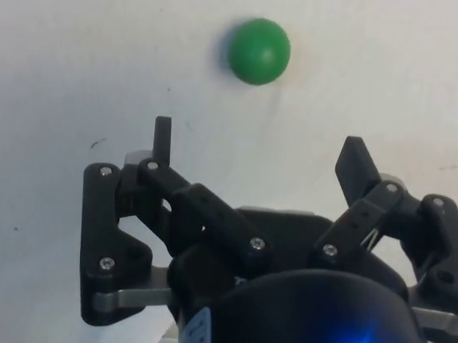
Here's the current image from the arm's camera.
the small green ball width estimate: 41 millimeters
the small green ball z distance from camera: 333 millimeters
